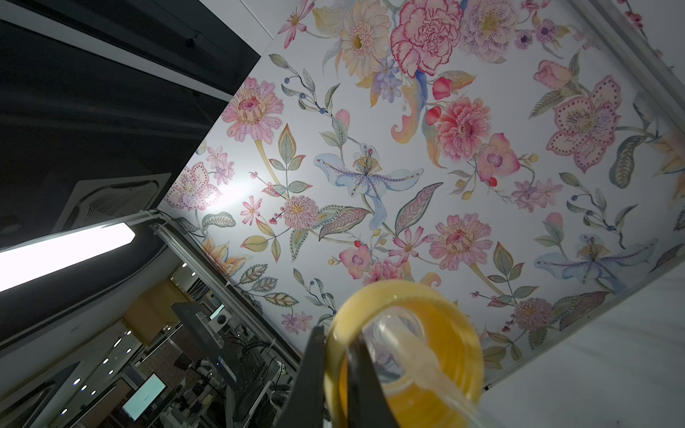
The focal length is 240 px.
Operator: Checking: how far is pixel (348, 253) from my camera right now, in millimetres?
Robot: It's about 659 millimetres away.
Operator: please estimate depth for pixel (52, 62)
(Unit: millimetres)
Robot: About 1637 millimetres.
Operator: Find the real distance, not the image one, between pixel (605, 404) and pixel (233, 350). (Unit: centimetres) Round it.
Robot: roughly 81 centimetres
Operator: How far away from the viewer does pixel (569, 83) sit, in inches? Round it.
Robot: Its depth is about 20 inches.
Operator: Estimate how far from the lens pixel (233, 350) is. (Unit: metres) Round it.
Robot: It's roughly 0.68 metres from the lens.
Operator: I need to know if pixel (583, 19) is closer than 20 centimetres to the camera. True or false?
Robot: False.
